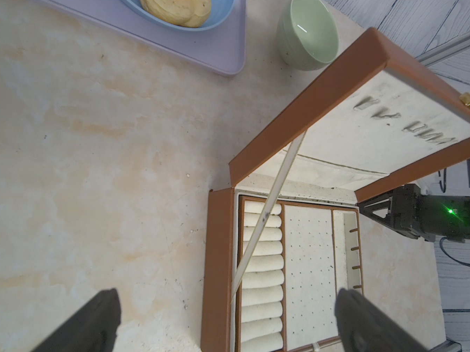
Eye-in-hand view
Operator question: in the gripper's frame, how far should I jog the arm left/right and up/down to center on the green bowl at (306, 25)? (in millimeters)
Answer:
Move 153 millimeters right and 101 millimeters up.
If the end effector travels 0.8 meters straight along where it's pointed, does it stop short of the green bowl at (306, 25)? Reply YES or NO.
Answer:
NO.
